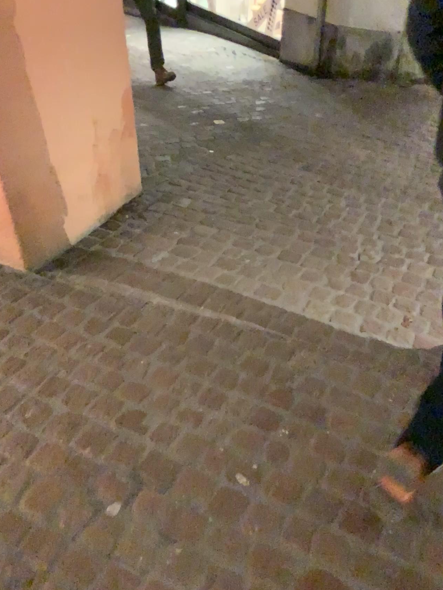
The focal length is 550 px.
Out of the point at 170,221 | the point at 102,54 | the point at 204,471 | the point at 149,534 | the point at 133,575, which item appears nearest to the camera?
the point at 133,575

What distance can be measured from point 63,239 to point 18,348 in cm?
69

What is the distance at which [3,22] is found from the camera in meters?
1.87

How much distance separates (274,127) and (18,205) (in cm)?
239

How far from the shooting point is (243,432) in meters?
1.66

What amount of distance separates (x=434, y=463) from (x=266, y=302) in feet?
3.50

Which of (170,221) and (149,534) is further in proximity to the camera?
(170,221)

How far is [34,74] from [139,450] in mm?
1417

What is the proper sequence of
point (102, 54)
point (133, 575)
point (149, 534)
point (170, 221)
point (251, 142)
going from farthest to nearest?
point (251, 142) → point (170, 221) → point (102, 54) → point (149, 534) → point (133, 575)

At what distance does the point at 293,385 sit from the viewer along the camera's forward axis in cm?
184

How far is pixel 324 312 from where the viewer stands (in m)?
2.20

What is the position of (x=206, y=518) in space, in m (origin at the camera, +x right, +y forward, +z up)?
(-0.04, 1.42, -0.58)

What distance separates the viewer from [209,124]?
13.4 ft

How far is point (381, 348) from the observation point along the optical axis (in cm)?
203

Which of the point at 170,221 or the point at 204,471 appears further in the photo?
the point at 170,221

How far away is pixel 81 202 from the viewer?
253cm

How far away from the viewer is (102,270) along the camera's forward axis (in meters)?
2.36

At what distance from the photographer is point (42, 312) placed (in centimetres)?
209

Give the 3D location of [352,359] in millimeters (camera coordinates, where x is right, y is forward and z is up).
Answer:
(473, 1970, -231)

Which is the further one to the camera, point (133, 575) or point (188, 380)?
point (188, 380)

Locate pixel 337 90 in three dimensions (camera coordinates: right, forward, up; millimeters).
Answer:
(1033, 4917, 1821)

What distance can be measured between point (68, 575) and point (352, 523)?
27.9 inches

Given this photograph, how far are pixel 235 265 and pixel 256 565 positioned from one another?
138 centimetres
